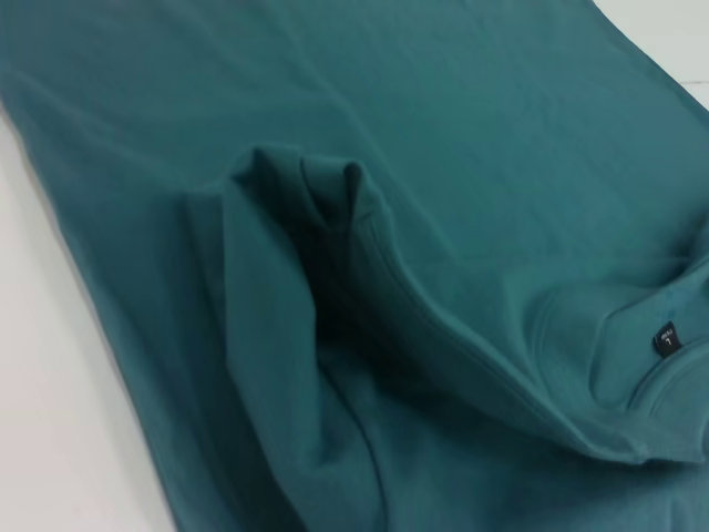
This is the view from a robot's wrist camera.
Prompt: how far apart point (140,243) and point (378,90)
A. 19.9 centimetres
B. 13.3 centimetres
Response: A

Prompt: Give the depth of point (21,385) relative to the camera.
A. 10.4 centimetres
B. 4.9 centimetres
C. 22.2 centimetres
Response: C

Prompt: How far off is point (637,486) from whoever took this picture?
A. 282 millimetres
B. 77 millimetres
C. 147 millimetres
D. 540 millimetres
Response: A

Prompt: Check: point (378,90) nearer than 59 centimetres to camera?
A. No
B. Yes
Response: B

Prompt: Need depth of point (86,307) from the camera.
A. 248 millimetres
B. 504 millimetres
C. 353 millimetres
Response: A

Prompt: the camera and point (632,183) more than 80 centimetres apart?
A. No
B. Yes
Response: A

